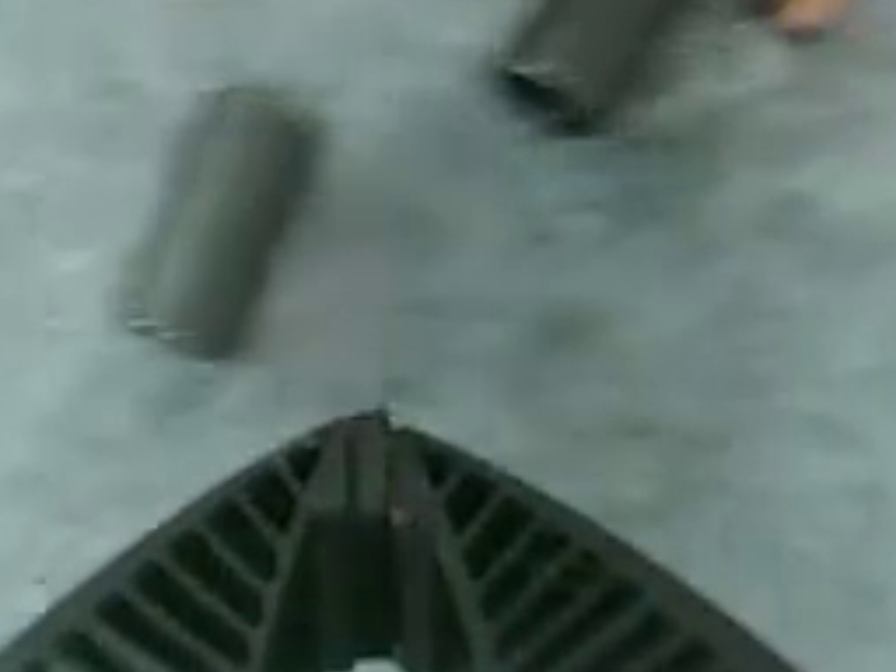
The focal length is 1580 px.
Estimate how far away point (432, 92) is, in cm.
23.3
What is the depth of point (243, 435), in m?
0.219
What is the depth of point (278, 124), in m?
0.213
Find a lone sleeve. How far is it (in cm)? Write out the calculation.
Pixel: (222, 222)
Endpoints: (169, 348), (273, 89)
Size in pixels = √((273 - 169)² + (348 - 89)²) = 279 px
Actual size ≈ 3.7 cm
Depth = focal length · actual size / size in pixels = 1580 · 3.7 / 279 = 21.0 cm
